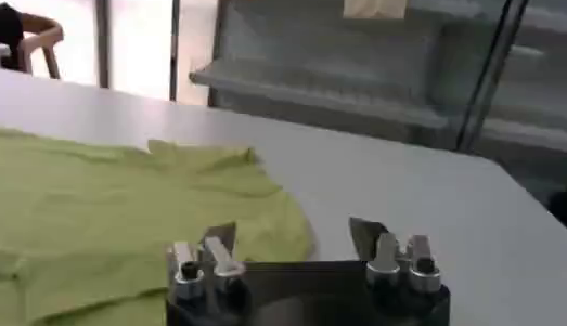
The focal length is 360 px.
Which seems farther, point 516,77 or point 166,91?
point 166,91

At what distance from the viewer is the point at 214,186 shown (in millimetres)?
436

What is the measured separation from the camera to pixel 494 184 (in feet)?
1.902

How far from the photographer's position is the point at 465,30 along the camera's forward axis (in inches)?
54.95

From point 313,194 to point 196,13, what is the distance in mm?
1556

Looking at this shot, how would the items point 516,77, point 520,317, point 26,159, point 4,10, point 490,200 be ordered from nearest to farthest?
point 520,317 → point 26,159 → point 490,200 → point 516,77 → point 4,10

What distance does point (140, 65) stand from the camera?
1913mm

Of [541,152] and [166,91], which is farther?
[166,91]

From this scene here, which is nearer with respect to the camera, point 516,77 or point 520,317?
point 520,317

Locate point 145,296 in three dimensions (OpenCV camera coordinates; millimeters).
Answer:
(-103, 100, 271)

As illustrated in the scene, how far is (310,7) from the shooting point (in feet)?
4.808

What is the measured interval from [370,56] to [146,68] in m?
1.173

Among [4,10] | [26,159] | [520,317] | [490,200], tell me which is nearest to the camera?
[520,317]

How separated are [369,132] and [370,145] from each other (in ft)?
3.191

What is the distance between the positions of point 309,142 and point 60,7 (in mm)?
1926

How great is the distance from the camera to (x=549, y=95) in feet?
4.828

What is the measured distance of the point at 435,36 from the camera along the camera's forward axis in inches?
56.99

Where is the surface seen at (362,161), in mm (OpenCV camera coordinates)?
(129, -2, 584)

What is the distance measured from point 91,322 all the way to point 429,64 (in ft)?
5.043

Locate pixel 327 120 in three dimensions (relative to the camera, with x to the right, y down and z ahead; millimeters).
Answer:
(199, -189, 1607)

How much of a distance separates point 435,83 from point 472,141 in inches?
18.14

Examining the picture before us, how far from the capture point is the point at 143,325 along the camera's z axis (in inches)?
9.78

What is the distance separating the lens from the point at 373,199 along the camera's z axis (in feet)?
1.543
